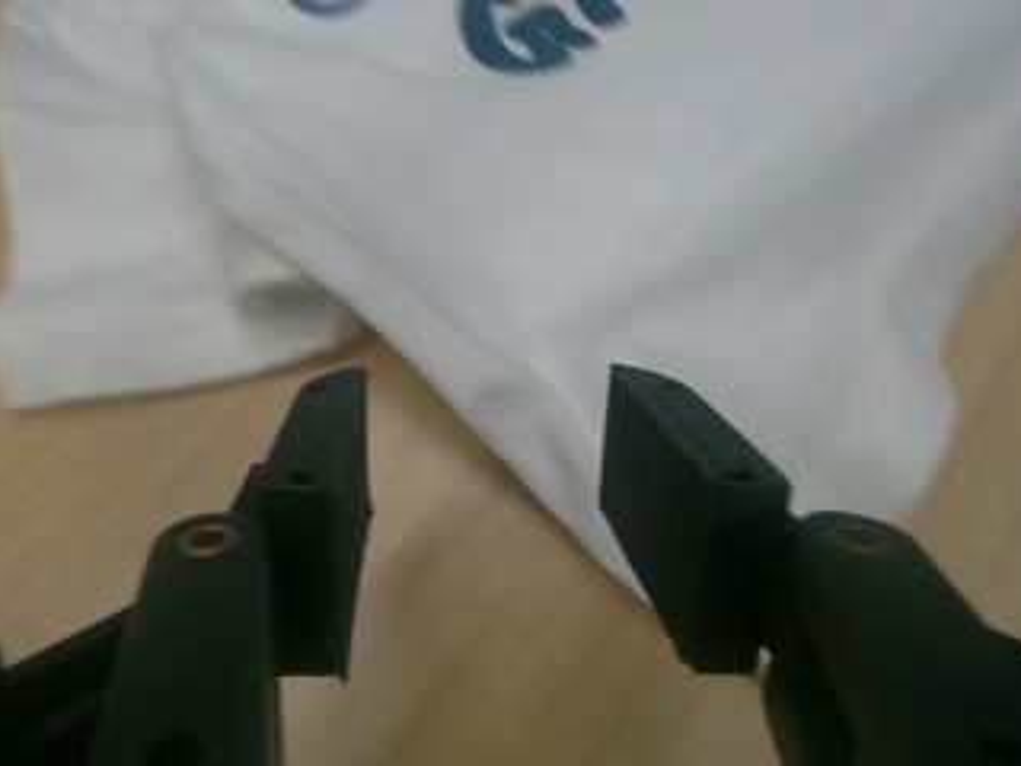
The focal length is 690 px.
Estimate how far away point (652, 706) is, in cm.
12.8
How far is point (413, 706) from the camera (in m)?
0.13
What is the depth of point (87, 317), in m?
0.17
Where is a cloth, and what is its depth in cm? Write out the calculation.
Position in the image: (703, 189)
Opposite edges: (1, 293), (961, 293)
Apparent size = 961 - 1 = 960 px
Real size ≈ 23.0 cm
Distance from the camera = focal length * real size / apparent size = 690 * 23.0 / 960 = 16.5 cm
